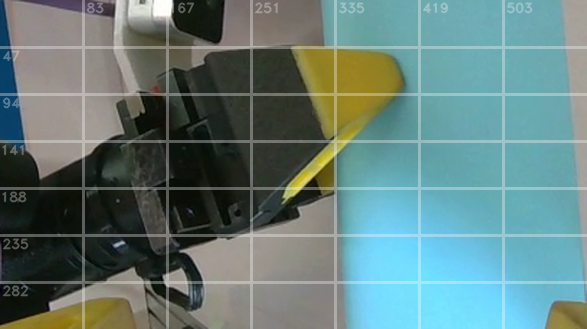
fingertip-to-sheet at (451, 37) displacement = Right 42mm, up 6mm and forward 135mm.
